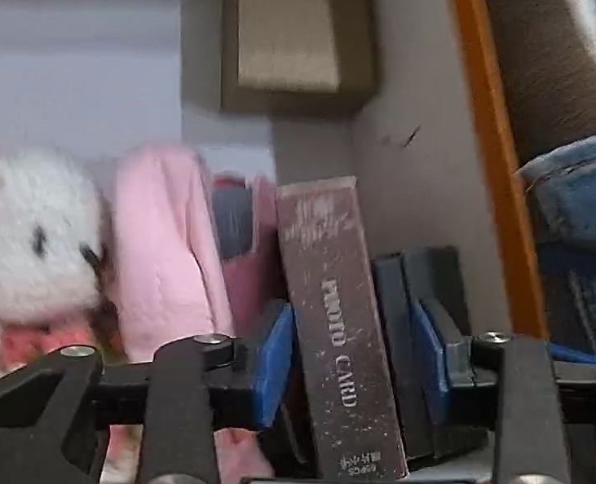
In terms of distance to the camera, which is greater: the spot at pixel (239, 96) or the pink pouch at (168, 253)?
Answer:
the spot at pixel (239, 96)
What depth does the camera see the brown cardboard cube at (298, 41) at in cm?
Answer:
about 21.4 cm
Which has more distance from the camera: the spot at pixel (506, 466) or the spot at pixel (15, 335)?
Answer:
the spot at pixel (15, 335)
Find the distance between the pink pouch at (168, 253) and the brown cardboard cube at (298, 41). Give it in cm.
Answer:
about 10.3 cm
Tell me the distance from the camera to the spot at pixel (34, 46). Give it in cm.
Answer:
about 21.9 cm
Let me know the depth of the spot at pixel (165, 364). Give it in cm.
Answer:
about 9.4 cm
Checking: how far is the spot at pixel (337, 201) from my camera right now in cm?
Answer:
about 13.9 cm
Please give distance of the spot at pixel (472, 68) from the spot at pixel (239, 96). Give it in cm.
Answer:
about 8.9 cm
